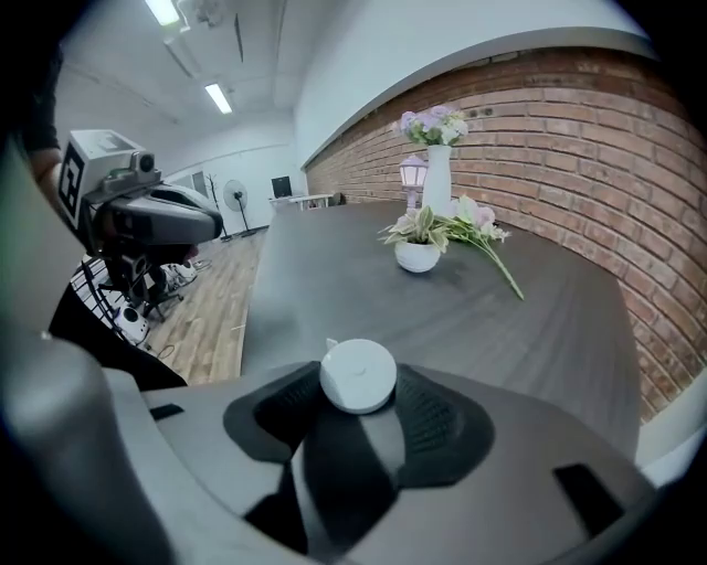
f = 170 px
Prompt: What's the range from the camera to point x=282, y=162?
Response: Looks like 3381 millimetres.

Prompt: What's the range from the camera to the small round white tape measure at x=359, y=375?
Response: Looks like 95 millimetres.

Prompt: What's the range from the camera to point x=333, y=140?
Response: Looks like 1577 millimetres.

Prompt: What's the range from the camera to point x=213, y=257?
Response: Looks like 2614 millimetres.

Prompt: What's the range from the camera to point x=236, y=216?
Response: Looks like 3539 millimetres.

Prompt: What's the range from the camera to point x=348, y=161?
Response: Looks like 1494 millimetres.

